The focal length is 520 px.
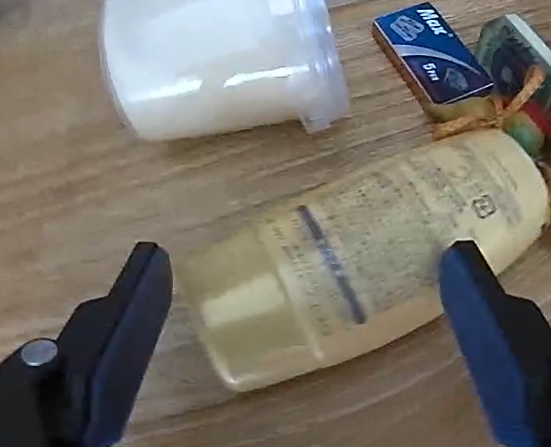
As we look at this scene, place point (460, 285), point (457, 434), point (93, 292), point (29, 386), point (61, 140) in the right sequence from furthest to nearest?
point (61, 140) → point (93, 292) → point (457, 434) → point (460, 285) → point (29, 386)

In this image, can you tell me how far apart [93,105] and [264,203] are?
0.081 metres

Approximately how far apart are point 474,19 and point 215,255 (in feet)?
0.481

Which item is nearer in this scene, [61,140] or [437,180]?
[437,180]

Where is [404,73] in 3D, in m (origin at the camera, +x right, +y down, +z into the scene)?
(0.047, -0.054, 0.176)

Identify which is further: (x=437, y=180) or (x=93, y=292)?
(x=93, y=292)

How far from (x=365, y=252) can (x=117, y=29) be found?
0.299ft

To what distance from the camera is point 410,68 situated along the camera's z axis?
17.2 centimetres

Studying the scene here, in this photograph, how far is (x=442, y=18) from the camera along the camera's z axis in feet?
0.587

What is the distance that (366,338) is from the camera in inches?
4.83

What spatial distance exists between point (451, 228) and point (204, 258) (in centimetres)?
6.4

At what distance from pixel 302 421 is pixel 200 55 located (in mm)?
103

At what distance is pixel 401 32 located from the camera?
0.589 ft

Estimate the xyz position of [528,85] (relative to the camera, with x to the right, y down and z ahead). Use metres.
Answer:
(0.080, -0.041, 0.143)

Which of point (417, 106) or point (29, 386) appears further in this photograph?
point (417, 106)

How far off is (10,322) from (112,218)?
5.1cm

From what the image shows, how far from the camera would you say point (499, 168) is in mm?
131

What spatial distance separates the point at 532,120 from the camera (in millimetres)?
144

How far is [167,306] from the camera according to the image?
117 millimetres

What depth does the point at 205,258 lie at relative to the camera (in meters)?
0.133

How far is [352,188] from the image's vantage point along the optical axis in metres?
0.135

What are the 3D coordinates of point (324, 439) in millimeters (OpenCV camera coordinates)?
(12, 60, 132)

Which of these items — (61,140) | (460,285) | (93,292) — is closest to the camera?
(460,285)
